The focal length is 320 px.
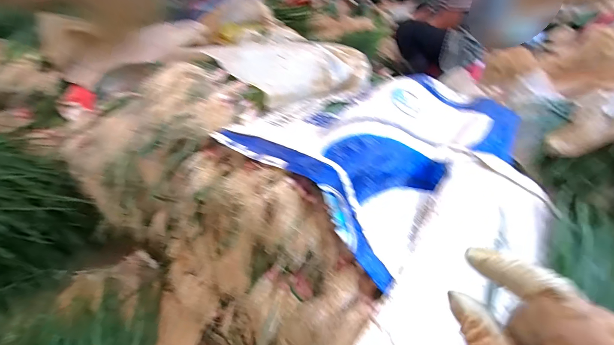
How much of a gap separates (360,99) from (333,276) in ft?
1.316

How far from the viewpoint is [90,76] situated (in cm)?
124.2

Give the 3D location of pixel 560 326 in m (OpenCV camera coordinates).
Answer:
(0.104, 0.063, 0.129)

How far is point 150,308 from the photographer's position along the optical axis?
2.451 ft

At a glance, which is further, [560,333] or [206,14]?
[206,14]

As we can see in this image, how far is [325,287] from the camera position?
20.15 inches

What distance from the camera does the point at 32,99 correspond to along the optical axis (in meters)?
1.148

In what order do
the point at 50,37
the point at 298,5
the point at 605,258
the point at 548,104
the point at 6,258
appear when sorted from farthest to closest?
the point at 298,5, the point at 50,37, the point at 548,104, the point at 6,258, the point at 605,258

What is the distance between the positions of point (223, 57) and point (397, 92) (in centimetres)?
40.3

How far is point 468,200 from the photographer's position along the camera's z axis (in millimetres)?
608

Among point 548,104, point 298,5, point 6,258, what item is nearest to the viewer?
point 6,258

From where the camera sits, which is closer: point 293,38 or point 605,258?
point 605,258

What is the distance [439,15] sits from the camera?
1.468 m

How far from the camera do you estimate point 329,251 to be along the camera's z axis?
0.536 meters

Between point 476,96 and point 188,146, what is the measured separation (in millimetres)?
690

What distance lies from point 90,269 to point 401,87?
3.104 ft

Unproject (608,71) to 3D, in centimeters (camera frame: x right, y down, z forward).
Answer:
(144.4, -48.6, 151.9)

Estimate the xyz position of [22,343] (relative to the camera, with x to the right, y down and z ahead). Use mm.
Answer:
(-567, 341, 631)

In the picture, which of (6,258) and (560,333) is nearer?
(560,333)

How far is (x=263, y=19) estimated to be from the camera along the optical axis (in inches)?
58.83

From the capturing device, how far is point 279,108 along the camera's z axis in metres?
0.683

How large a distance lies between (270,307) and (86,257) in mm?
691

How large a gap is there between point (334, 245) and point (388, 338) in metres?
0.157
